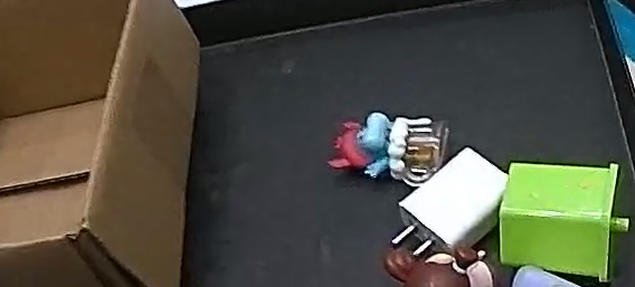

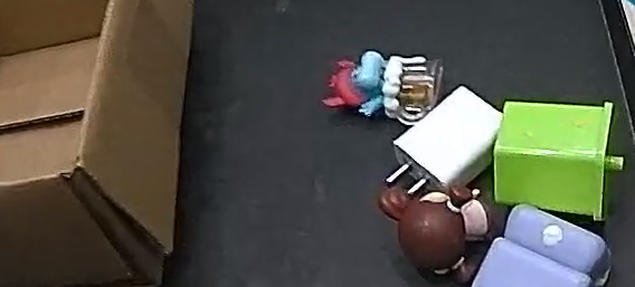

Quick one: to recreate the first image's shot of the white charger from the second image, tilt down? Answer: No
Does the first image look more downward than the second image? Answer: No
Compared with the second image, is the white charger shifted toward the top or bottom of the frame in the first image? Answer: Bottom
